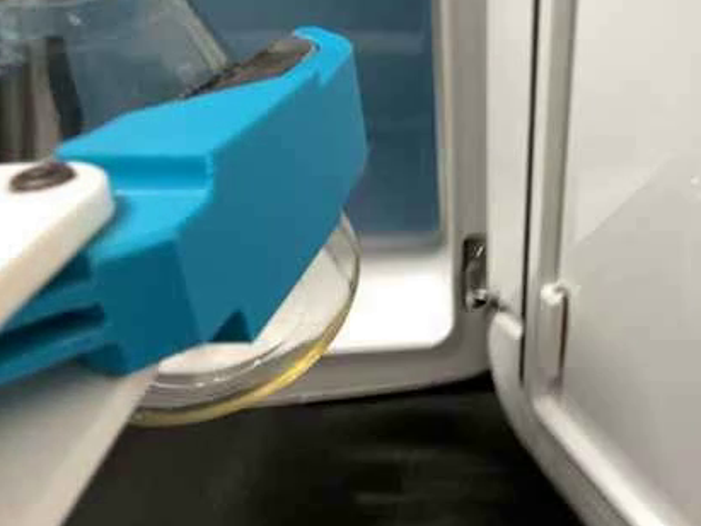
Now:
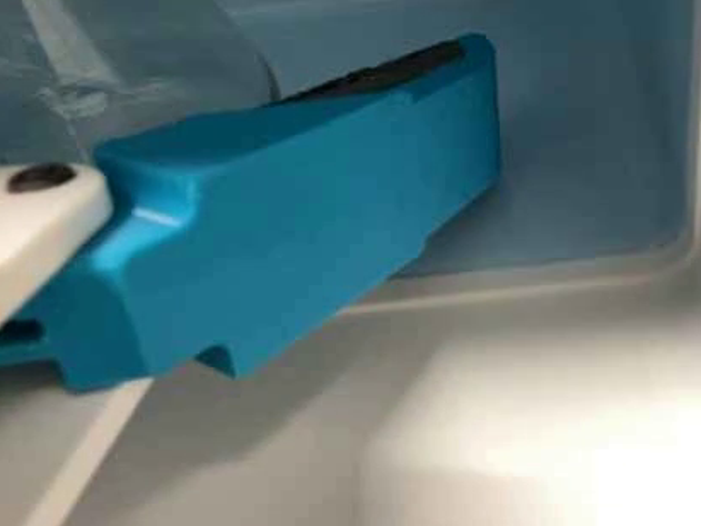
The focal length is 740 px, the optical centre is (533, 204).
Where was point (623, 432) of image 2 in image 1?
[398, 286]
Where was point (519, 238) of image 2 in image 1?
[366, 223]
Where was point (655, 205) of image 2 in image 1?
[428, 213]
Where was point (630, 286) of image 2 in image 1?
[412, 243]
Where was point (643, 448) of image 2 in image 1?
[405, 290]
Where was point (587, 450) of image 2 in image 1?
[382, 290]
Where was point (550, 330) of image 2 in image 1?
[374, 256]
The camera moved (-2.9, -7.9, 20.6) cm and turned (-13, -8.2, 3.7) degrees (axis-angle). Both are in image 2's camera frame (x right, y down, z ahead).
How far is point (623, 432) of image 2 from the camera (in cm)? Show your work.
Same point in image 1: (398, 286)
Lens distortion: small
With the camera's turn undone = (398, 286) rotated by (13, 8.2, -3.7) degrees = (506, 122)
Shift in y = 122 − 432 = -310 px
Pixels from centre = 122 − 204 = -82 px
Depth = (focal length × move down − pixels from centre × move ahead) / shift = (740 × (-7.9) − (-82) × 20.6) / (-310) = (-5846 − (-1689.2)) / (-310) = -4156.8 / (-310) = 13.4 cm
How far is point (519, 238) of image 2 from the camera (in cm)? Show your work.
Same point in image 1: (366, 223)
Lens distortion: small
With the camera's turn undone = (366, 223) rotated by (13, 8.2, -3.7) degrees = (469, 62)
Shift in y = 62 − 238 = -176 px
Pixels from centre = 62 − 204 = -142 px
Depth = (focal length × move down − pixels from centre × move ahead) / shift = (740 × (-7.9) − (-142) × 20.6) / (-176) = (-5846 − (-2925.2)) / (-176) = -2920.8 / (-176) = 16.6 cm
